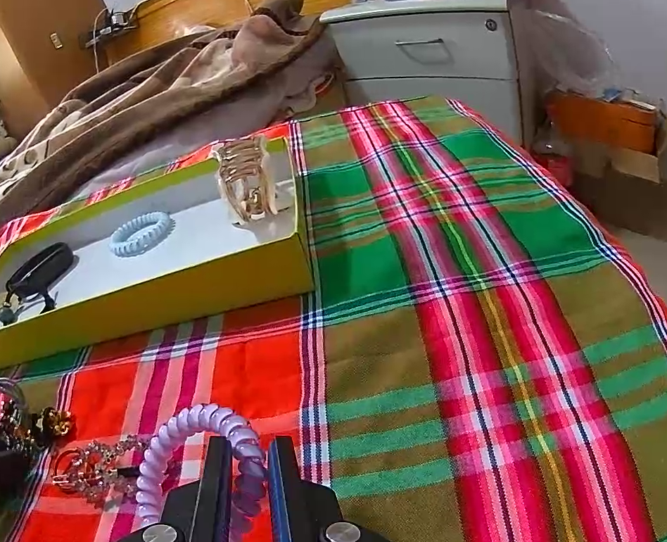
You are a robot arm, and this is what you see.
Input: Measure how far pixel (227, 191) and pixel (36, 114) are from each other.
(A) 47cm (B) 218cm (C) 101cm
Output: (B) 218cm
Input: What's the depth to the plaid cloth seen at (495, 327)?
(A) 18cm (B) 56cm (C) 99cm (D) 31cm
Output: (A) 18cm
Input: which one is more distant pixel (186, 246) or pixel (36, 16)
(A) pixel (36, 16) (B) pixel (186, 246)
Output: (A) pixel (36, 16)
Input: is pixel (236, 12) nearer to camera compared to pixel (19, 389)
(A) Yes (B) No
Output: (B) No
Input: Pixel (36, 114) or pixel (138, 381): which one is farther away from the camera?
(A) pixel (36, 114) (B) pixel (138, 381)
Output: (A) pixel (36, 114)
